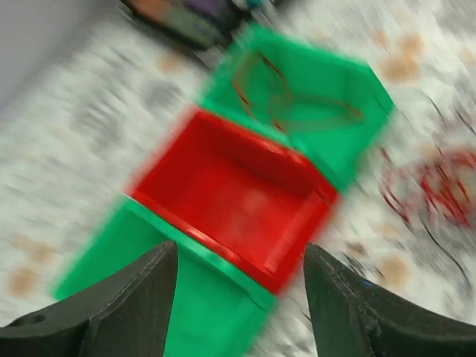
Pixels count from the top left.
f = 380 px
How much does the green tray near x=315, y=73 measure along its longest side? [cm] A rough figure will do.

19

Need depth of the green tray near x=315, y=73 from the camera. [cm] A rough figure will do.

43

